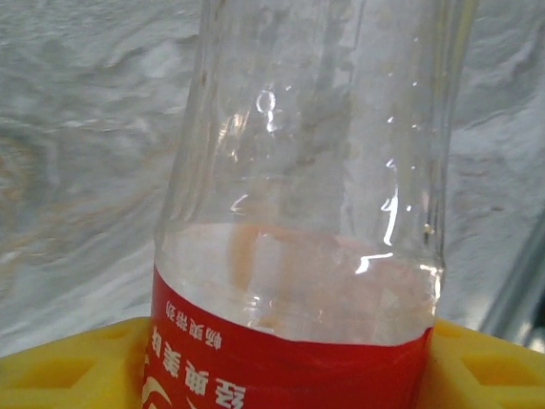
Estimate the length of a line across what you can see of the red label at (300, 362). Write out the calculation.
Real size ≈ 5.0 cm
Edges: (148, 347), (420, 375)
Size in pixels = √((420 - 148)² + (375 - 347)²) = 273 px
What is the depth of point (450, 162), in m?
0.287
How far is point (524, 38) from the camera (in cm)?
34.4
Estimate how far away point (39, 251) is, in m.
0.168
